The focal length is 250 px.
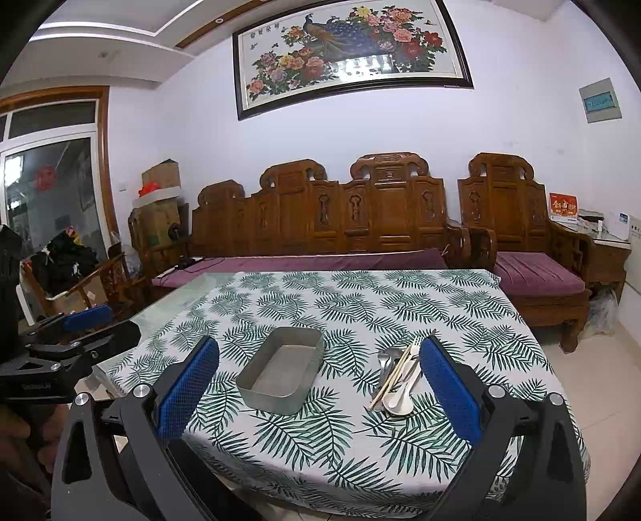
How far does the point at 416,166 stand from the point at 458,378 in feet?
5.38

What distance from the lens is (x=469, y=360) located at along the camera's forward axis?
16.86 inches

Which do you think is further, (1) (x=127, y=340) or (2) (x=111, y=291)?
(2) (x=111, y=291)

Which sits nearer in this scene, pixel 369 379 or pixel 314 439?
pixel 314 439

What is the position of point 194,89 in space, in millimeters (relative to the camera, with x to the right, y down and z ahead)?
(-1217, -1775, 1708)

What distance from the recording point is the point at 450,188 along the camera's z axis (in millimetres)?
1414

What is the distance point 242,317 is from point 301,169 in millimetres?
1282

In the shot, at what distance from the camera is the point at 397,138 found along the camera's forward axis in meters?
1.43

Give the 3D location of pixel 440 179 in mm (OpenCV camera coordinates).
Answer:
(787, -591, 1389)

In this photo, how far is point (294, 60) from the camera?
139.0 cm

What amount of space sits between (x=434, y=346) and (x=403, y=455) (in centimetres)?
29.9

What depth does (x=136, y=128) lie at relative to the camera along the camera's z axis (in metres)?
1.76

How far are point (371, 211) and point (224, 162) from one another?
4.337ft

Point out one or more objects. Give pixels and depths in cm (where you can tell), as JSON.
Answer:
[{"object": "carved wooden sofa", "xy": [340, 216], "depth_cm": 164.8}, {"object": "leaf-print tablecloth", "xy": [360, 296], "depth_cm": 79.5}, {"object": "matching armchair", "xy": [521, 224], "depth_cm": 121.4}, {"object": "grey metal tray", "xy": [257, 392]}]

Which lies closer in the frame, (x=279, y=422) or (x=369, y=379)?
(x=279, y=422)

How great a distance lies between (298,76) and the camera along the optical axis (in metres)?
1.44

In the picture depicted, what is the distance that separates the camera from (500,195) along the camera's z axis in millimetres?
1246

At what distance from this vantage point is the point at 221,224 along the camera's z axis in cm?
198.9
